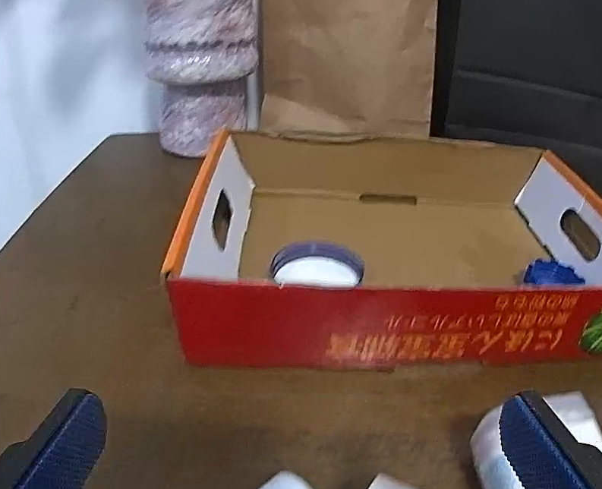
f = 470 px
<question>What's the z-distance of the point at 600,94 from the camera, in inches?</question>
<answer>17.8 in, roughly.</answer>
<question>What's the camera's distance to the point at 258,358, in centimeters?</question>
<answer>Somewhere near 26.8 cm.</answer>
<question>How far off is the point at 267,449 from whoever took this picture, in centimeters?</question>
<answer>22.8 cm.</answer>
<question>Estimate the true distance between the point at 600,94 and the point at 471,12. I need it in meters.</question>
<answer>It comes to 0.189 m.</answer>
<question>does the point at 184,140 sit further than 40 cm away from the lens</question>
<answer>yes</answer>
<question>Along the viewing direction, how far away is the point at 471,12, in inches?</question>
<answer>Looks like 16.8 in.</answer>
